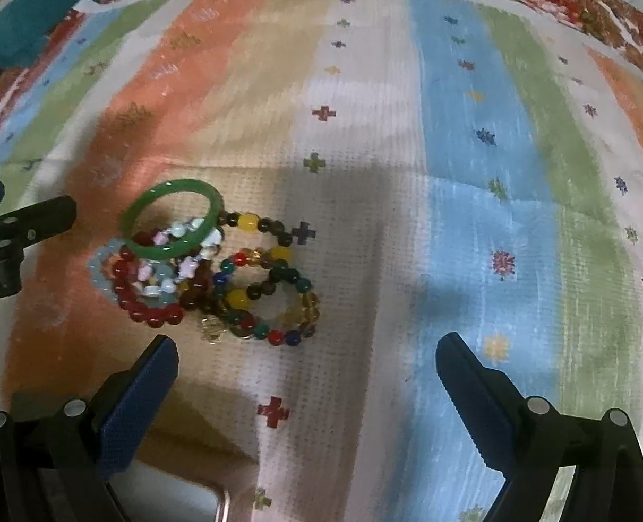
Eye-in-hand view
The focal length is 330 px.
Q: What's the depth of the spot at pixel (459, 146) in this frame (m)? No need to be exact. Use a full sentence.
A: The spot at pixel (459, 146) has a depth from the camera of 0.24 meters.
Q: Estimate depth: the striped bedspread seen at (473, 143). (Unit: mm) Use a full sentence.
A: The striped bedspread seen at (473, 143) is at a depth of 237 millimeters.
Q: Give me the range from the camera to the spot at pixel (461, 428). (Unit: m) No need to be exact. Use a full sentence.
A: In this image, the depth of the spot at pixel (461, 428) is roughly 0.16 meters.
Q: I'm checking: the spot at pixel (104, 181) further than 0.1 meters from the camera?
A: yes
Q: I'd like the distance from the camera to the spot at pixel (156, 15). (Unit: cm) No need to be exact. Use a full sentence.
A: The depth of the spot at pixel (156, 15) is 34 centimeters.
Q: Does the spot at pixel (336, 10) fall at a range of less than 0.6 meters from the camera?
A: yes
